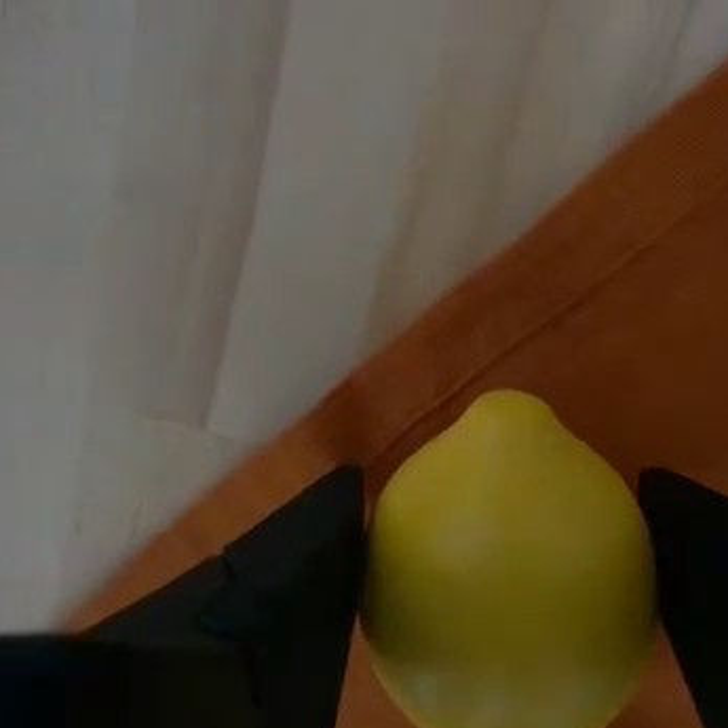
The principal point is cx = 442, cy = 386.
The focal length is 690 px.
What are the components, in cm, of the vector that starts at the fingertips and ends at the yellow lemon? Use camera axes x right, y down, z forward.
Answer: [-0.1, 1.0, -2.3]
